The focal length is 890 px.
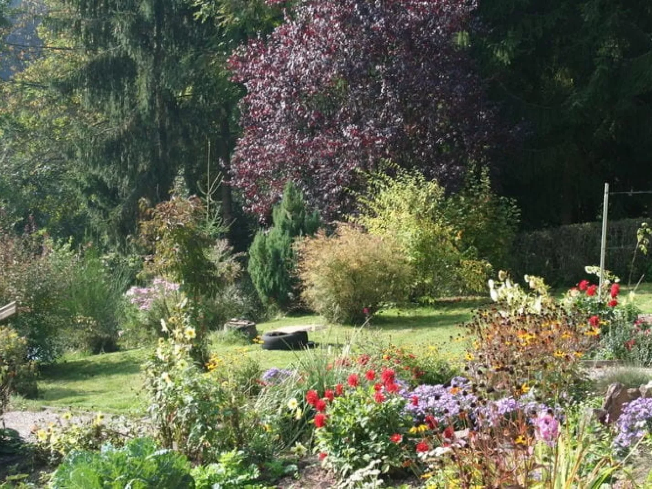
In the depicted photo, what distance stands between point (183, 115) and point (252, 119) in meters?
6.02

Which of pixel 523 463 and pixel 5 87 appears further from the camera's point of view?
pixel 5 87

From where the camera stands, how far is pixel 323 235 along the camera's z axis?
13.0 m

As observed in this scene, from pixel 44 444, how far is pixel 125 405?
2187mm

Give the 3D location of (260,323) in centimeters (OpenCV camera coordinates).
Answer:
(-108, 130, 1467)

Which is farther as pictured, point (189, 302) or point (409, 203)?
point (409, 203)

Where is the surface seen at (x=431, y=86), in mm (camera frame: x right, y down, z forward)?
(1828, -2732, 15331)

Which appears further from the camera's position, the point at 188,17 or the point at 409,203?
the point at 188,17

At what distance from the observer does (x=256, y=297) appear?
53.3 ft

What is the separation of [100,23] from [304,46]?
9.43m

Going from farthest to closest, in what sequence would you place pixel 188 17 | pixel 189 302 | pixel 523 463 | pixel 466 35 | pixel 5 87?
pixel 5 87 > pixel 188 17 > pixel 466 35 > pixel 189 302 > pixel 523 463

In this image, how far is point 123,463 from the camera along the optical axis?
4377 mm

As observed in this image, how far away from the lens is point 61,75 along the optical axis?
80.3 feet

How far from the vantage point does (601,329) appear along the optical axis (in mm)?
8387

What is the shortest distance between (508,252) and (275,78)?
541 cm

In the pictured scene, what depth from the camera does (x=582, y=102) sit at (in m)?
16.5

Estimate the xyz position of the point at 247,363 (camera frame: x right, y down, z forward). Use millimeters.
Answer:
(-644, 970, 7274)

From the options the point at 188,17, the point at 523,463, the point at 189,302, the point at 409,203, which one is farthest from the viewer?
the point at 188,17

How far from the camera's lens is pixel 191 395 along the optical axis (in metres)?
5.43

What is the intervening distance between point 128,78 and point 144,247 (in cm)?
594

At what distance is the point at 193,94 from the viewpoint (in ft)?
77.2

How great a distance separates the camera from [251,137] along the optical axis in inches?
694

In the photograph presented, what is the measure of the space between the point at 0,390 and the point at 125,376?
3.08m
